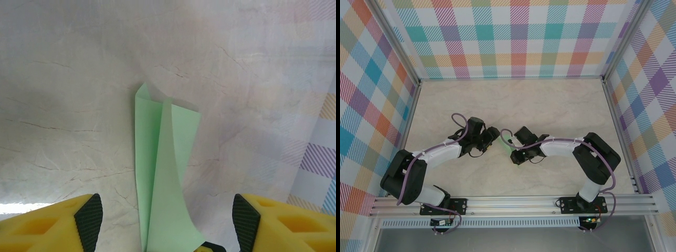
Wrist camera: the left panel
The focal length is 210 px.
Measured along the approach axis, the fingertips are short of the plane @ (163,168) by 7.1 cm.
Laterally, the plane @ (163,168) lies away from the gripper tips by 0.2 cm left.
